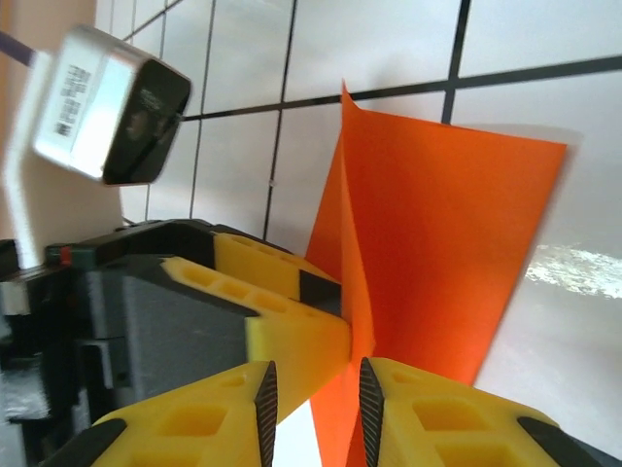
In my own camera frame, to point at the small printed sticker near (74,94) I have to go up.
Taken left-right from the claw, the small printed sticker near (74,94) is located seven centimetres left.
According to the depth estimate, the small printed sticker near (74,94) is eleven centimetres from the camera.
